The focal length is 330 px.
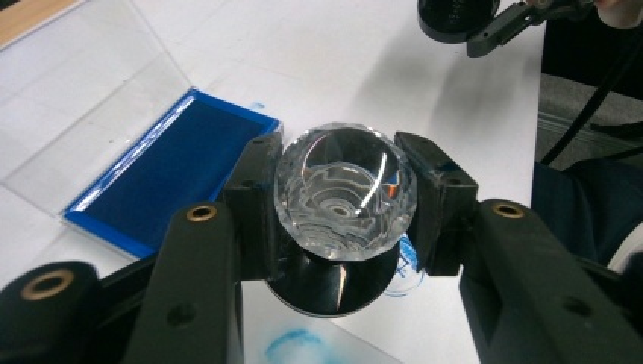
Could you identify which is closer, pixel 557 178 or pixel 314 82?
pixel 314 82

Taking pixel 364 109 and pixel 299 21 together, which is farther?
pixel 299 21

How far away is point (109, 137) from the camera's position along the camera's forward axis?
262mm

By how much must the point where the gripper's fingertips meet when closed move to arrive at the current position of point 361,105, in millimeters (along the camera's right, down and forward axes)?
(30, -63, 181)

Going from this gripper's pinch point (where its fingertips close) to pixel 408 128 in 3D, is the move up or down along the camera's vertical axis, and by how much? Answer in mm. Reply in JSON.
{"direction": "up", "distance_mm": 41}

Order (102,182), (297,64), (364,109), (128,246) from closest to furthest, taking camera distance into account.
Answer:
(128,246)
(102,182)
(364,109)
(297,64)

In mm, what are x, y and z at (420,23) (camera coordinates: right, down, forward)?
(71, -114, 235)

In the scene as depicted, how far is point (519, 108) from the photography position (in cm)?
29.3

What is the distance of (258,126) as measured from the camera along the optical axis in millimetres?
253

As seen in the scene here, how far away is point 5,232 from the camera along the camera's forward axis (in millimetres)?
214

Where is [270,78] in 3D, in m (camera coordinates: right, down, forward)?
(-0.048, -0.097, 0.306)

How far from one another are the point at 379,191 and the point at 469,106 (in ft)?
0.787

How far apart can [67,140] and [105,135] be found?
0.028m

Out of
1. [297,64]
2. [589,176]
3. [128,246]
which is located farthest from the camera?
[589,176]

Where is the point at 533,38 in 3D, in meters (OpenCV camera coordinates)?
(0.229, -0.156, 0.354)

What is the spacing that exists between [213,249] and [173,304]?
0.046 ft

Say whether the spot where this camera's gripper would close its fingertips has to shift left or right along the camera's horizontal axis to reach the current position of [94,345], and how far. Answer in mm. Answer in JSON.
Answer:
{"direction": "left", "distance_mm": 46}

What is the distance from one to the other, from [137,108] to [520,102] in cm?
33.9

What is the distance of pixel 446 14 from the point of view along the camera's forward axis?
0.749 ft

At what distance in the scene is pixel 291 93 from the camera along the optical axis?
296mm

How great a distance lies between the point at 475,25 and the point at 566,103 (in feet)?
4.537

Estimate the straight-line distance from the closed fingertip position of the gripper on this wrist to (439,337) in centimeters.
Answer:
13.6

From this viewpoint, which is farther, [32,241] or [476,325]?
[32,241]

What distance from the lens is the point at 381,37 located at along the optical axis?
13.68 inches

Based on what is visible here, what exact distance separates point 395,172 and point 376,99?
215 mm

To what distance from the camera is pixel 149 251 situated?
0.194 meters

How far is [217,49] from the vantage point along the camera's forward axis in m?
0.329
